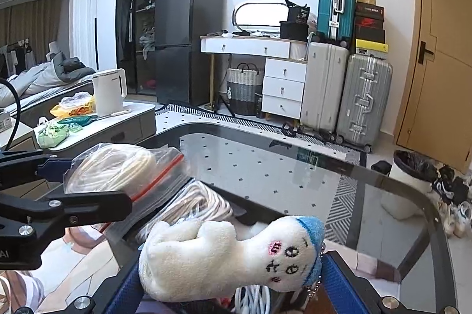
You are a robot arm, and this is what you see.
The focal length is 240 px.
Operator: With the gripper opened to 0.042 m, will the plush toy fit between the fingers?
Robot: Yep.
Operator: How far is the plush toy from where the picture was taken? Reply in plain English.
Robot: It's roughly 0.095 m from the lens.
